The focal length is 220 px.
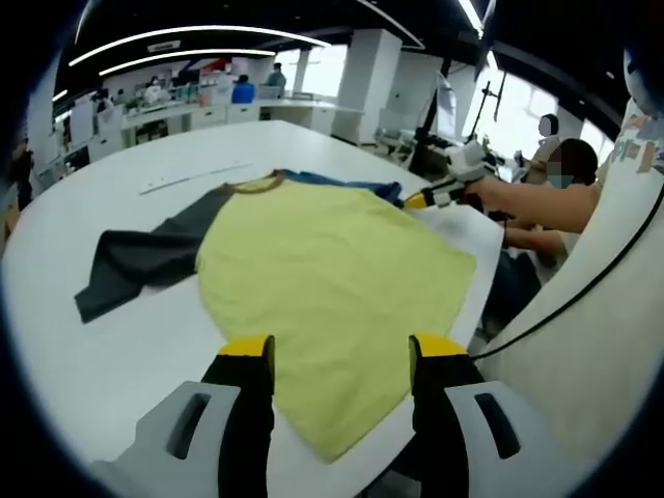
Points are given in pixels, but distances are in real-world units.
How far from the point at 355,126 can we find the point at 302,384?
13.041 ft

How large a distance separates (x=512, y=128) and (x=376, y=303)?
4366 mm

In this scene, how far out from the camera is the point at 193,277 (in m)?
0.211

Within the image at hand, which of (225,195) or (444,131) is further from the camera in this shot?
(444,131)

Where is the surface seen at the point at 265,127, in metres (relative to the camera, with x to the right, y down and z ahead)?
(-0.339, -0.531, 0.842)

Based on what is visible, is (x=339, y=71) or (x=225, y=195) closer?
(x=225, y=195)

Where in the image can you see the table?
(135, 332)

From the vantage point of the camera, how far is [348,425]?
134 mm

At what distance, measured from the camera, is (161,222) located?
0.265m

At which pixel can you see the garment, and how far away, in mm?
[322,281], 249 mm

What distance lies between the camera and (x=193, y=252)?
0.220m

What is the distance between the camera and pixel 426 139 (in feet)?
2.301

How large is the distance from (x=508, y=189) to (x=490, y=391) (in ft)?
1.344

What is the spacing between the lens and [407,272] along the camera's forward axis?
11.38 inches

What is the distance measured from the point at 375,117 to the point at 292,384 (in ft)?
14.144

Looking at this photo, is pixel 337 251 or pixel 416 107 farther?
pixel 416 107

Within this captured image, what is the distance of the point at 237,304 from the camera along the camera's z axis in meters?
0.200

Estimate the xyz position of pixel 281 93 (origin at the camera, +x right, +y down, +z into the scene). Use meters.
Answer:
(-1.003, -2.569, 2.988)

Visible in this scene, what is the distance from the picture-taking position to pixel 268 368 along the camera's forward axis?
84 millimetres
